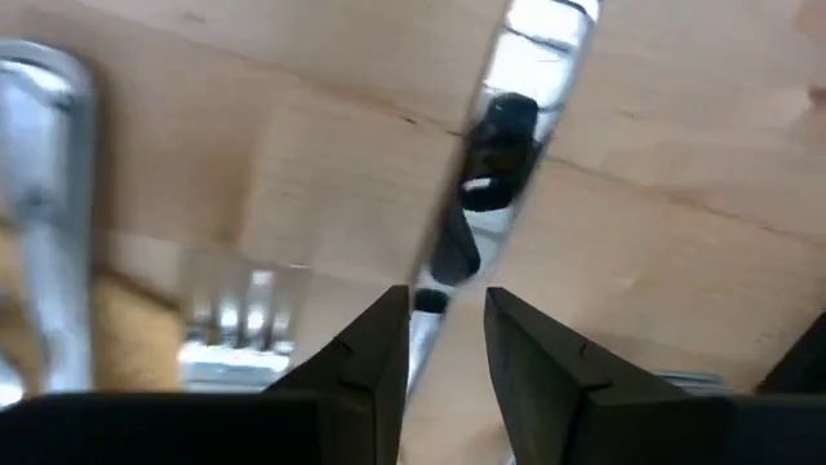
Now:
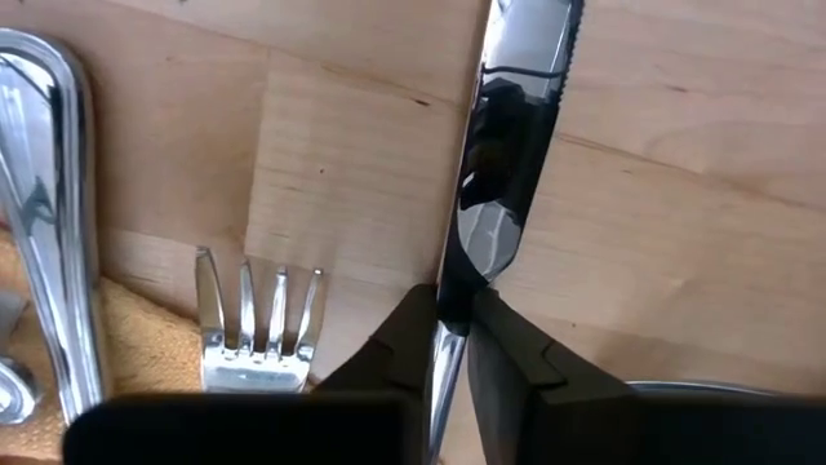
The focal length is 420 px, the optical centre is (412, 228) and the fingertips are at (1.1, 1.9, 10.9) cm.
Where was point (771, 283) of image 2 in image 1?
[706, 284]
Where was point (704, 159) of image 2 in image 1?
[652, 176]
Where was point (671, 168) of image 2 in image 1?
[623, 182]
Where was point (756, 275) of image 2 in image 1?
[695, 277]
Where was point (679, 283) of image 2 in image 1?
[630, 282]
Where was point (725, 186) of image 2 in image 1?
[670, 199]
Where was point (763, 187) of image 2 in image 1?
[704, 201]
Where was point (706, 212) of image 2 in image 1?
[654, 221]
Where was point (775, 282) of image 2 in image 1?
[709, 283]
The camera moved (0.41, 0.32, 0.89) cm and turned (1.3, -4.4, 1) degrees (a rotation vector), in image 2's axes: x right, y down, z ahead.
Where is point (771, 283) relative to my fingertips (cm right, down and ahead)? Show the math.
Same point in image 1: (706, 284)
Lens distortion: small
With the camera's turn undone = (706, 284) rotated by (-1.3, 4.4, -1) degrees = (759, 292)
Parallax in x = 759 - 771 = -12 px
Pixels from centre = 759 - 412 = 347 px
Depth = (focal length · move right - pixels from centre · move ahead) / parallax = (420 · 0.41 - 347 · 0.89) / (-12) = (172.2 - 308.83) / (-12) = -136.63 / (-12) = 11.4 cm
Right of the camera ≈ 9.9 cm
Down from the camera ≈ 1.5 cm
Offset = (right, down, depth) - fingertips = (9.9, 1.5, 11.4) - (1.1, 1.9, 10.9) = (8.8, -0.4, 0.5) cm
Between the fingers? no
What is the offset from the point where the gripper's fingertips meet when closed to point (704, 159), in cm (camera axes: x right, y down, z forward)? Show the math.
Same point in image 1: (652, 176)
Lens distortion: small
With the camera's turn undone = (652, 176) rotated by (-1.3, 4.4, -1) degrees = (695, 179)
Parallax in y = 179 - 159 = 20 px
Pixels from centre = 179 - 228 = -49 px
Depth = (focal length · move down - pixels from centre · move ahead) / parallax = (420 · 0.32 - (-49) · 0.89) / 20 = (134.4 - (-43.61)) / 20 = 178.01 / 20 = 8.9 cm
Right of the camera = (x - centre x) · depth / focal length = (704 - 412) · 8.9 / 420 = 6.2 cm
Down from the camera = (y - centre y) · depth / focal length = (159 - 228) · 8.9 / 420 = -1.5 cm
Offset = (right, down, depth) - fingertips = (6.2, -1.5, 8.9) - (1.1, 1.9, 10.9) = (5.1, -3.4, -2.0) cm
Between the fingers? no
